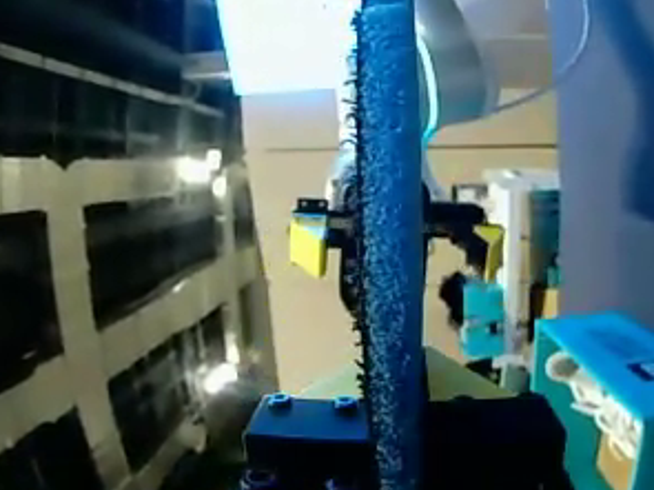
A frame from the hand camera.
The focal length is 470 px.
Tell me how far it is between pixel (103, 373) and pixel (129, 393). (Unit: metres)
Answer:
0.508 metres
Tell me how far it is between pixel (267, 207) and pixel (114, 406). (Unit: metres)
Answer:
3.621 metres
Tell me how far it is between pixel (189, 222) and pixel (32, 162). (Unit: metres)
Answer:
2.498 metres
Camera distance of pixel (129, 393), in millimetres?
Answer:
4897 millimetres
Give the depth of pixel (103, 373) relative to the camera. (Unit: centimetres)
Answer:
452.1 centimetres
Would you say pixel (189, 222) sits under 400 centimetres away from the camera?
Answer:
No
